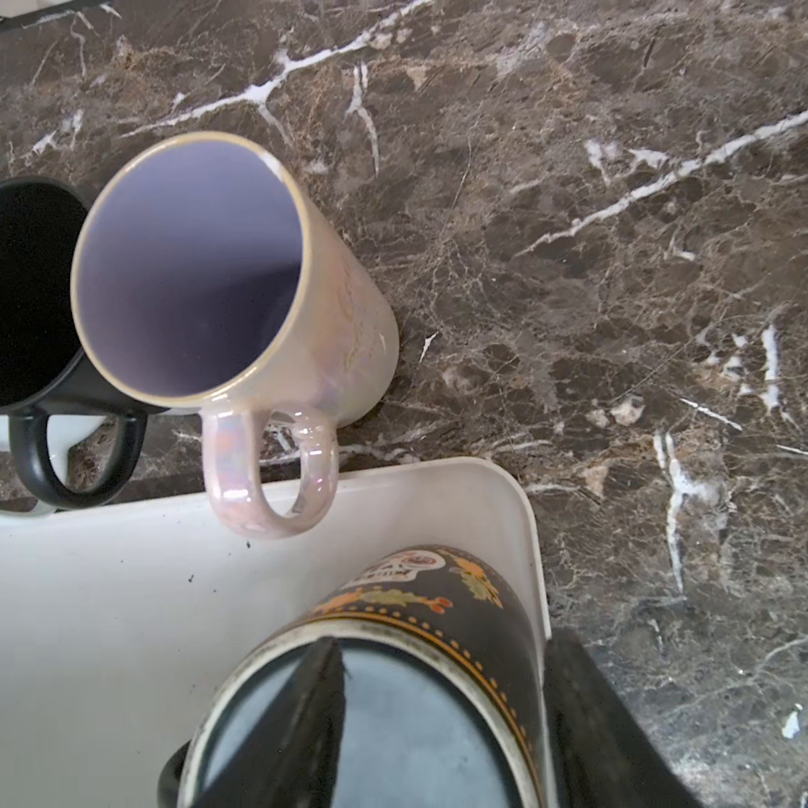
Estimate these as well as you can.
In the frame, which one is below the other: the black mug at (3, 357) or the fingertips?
the fingertips
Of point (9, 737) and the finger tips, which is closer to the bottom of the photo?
point (9, 737)
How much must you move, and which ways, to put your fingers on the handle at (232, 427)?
left 7 centimeters, up 1 centimeter, forward 7 centimeters
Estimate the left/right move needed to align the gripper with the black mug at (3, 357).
left 19 centimeters
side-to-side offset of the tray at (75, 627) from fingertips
left 21 centimeters
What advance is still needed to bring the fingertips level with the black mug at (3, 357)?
roughly 13 centimeters
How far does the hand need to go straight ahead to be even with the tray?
roughly 12 centimeters
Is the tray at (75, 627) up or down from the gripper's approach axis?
down
